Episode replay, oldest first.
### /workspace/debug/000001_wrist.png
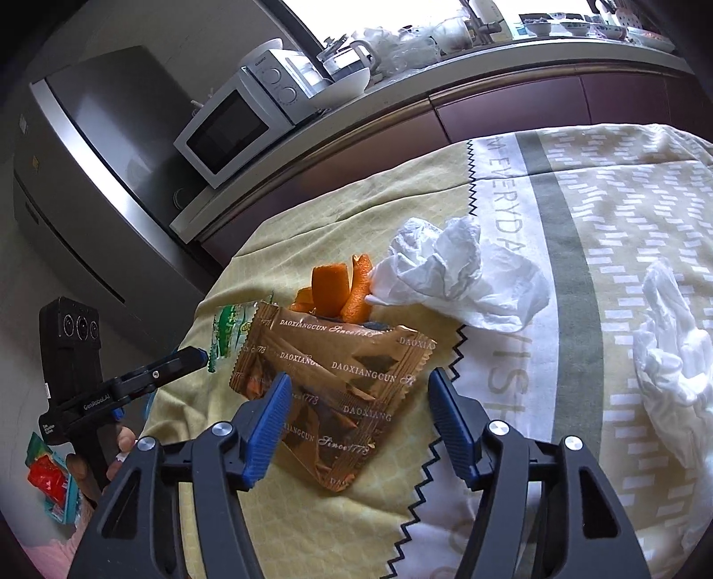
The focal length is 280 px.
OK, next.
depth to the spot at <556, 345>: 0.097 m.
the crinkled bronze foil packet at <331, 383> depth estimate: 0.123 m.
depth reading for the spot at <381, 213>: 0.235 m.
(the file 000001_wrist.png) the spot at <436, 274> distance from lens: 0.124 m.
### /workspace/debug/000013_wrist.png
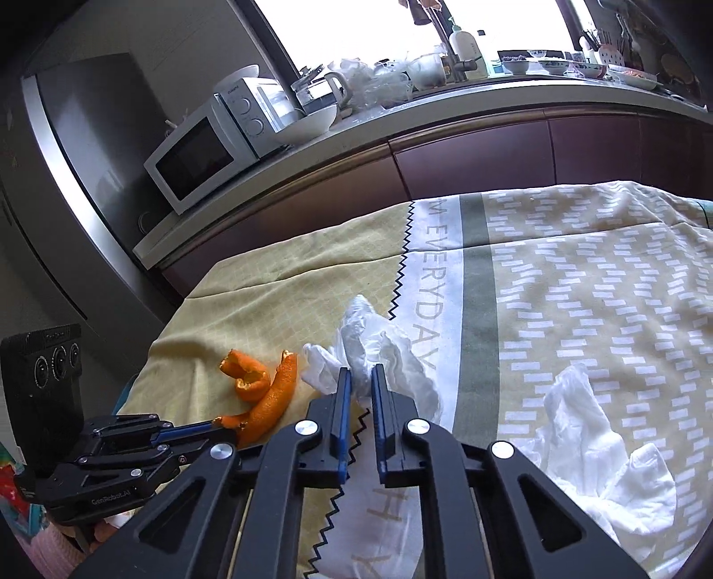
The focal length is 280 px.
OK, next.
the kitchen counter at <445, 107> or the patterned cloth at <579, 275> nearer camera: The patterned cloth.
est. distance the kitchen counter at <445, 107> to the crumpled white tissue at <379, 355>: 0.472 m.
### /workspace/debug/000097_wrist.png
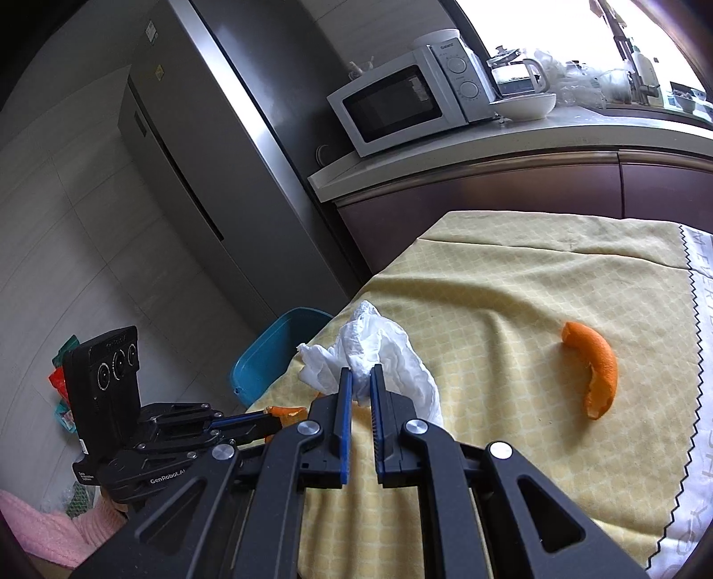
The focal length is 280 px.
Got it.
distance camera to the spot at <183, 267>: 1.249 m.
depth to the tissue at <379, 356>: 0.129 m.
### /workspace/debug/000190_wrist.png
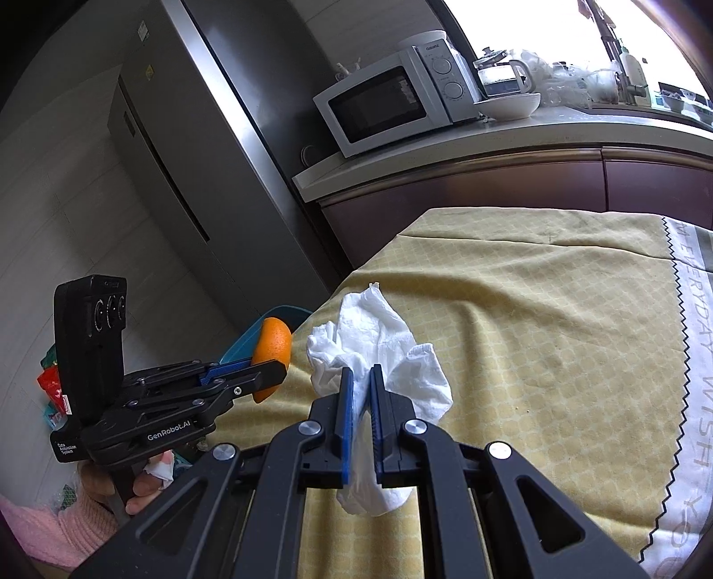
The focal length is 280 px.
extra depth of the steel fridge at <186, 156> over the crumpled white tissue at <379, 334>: 0.516 m.
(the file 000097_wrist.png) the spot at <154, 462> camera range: 0.120 m.
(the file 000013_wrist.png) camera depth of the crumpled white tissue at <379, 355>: 0.127 m.
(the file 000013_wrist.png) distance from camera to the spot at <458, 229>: 0.216 m.
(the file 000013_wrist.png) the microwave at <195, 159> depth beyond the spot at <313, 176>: 0.130 m.
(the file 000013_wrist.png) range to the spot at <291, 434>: 0.075 m.
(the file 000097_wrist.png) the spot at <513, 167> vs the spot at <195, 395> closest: The spot at <513, 167>.
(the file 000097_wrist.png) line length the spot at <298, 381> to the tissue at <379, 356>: 0.161 m.
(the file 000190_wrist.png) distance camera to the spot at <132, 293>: 1.048 m.
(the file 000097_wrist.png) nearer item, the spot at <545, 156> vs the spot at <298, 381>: The spot at <298, 381>.
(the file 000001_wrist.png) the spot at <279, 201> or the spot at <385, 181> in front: The spot at <385, 181>.
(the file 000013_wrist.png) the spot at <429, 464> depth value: 0.063 m.
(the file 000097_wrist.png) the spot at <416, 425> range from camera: 0.077 m.
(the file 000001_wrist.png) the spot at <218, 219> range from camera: 0.626 m.
